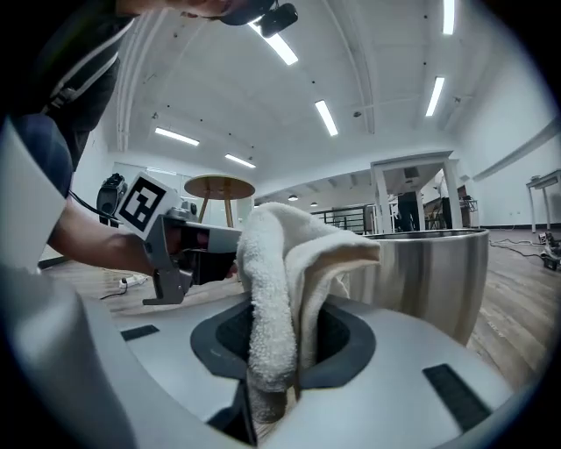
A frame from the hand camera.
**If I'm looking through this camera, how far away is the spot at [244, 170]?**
I'd say 569 centimetres.

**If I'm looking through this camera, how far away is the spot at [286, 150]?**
I'd say 499 centimetres.

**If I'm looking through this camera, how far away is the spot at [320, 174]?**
I'd say 447 centimetres.

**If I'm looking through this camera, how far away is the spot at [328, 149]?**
I'd say 425 centimetres.

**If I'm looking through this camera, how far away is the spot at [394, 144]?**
I'd say 302 centimetres.

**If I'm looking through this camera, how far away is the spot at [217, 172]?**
I'd say 467 centimetres.

